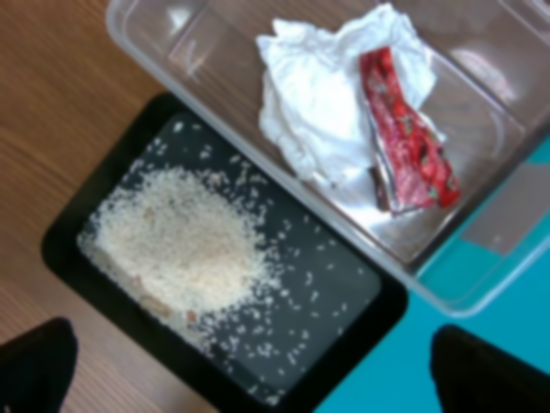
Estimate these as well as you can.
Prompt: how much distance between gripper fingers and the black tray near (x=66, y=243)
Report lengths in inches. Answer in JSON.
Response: {"value_in": 11.9}

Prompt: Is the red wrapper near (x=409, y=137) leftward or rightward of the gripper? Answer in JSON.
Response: {"value": "right"}

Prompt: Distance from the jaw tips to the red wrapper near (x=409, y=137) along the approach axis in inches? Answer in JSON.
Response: {"value_in": 8.2}

